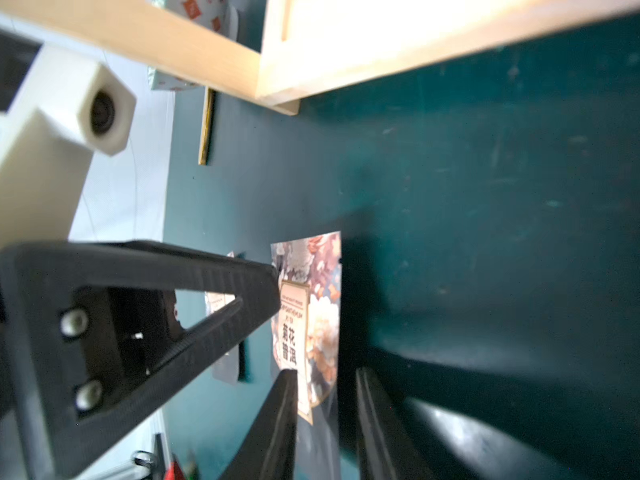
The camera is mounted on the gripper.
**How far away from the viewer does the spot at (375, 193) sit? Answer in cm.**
About 10.2 centimetres from the camera.

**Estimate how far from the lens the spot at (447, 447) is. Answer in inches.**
Looks like 3.0 inches.

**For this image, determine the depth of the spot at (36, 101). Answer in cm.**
I'd say 9.2 centimetres.

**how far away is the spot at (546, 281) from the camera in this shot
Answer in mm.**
Its depth is about 61 millimetres.

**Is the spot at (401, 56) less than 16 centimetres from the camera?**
Yes.

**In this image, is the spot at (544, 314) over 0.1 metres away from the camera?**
No.

